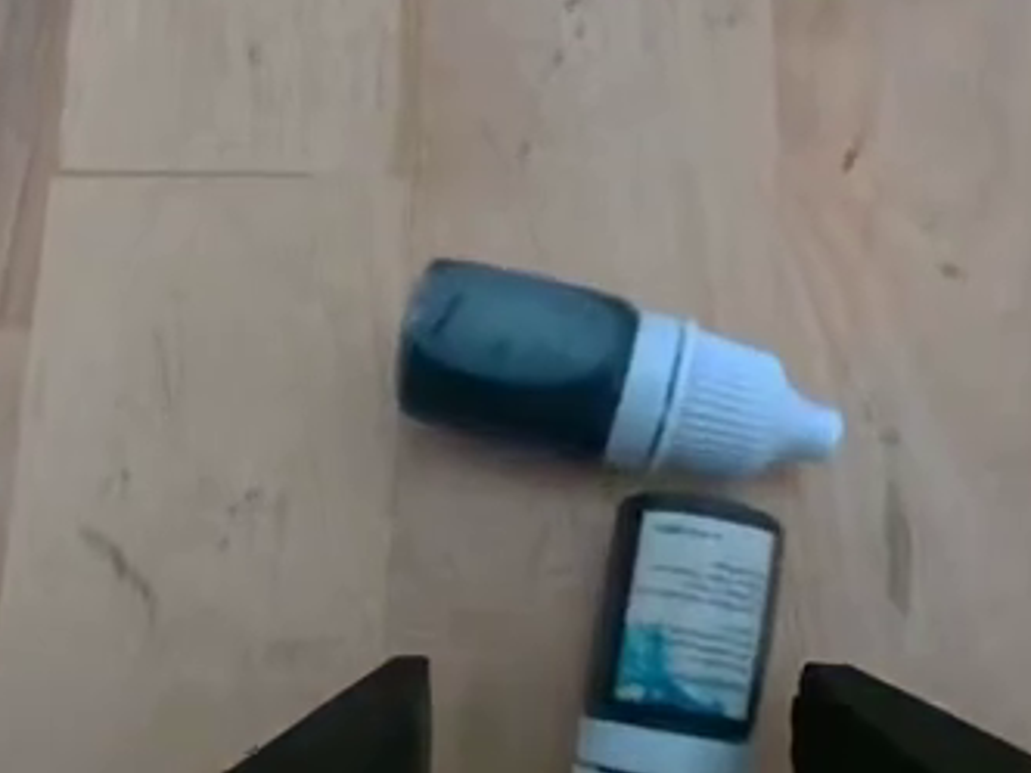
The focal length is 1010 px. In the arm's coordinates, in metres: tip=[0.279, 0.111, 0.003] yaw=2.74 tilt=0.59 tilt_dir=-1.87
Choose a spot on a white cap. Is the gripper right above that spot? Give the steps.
White cap: at (715, 420)
Going straight down, the gripper lands at: (609, 695)
Offset right in the image ≈ 0.012 m
Offset up in the image ≈ 0.029 m
Image right, in the arm's axes = (cos(yaw), sin(yaw)) = (cos(2.74), sin(2.74)) = (-0.920, 0.391)
Image up, in the arm's axes = (-sin(yaw), cos(yaw)) = (-0.391, -0.920)
Move = offset right × image right + offset up × image up = 0.012 × (-0.920, 0.391) + 0.029 × (-0.391, -0.920) = (-0.022, -0.022) m
Goal = tip + move = (0.279, 0.111) + (-0.022, -0.022) = (0.257, 0.089) m
Distance to move = √((-0.022)² + (-0.022)²) = 0.031 m
Lined up (within 0.02 m)? 0.031 ≥ 0.02, so no
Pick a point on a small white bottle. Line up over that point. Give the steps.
Small white bottle: at (697, 547)
Going straight down, the gripper lands at: (609, 695)
Offset right in the image ≈ 0.009 m
Offset up in the image ≈ 0.015 m
Image right, in the arm's axes = (cos(yaw), sin(yaw)) = (cos(2.74), sin(2.74)) = (-0.920, 0.391)
Image up, in the arm's axes = (-sin(yaw), cos(yaw)) = (-0.391, -0.920)
Move = offset right × image right + offset up × image up = 0.009 × (-0.920, 0.391) + 0.015 × (-0.391, -0.920) = (-0.014, -0.010) m
Goal = tip + move = (0.279, 0.111) + (-0.014, -0.010) = (0.265, 0.101) m
Distance to move = √((-0.014)² + (-0.010)²) = 0.017 m
Lined up to begin with (within 0.02 m)? 0.017 < 0.02, so yes
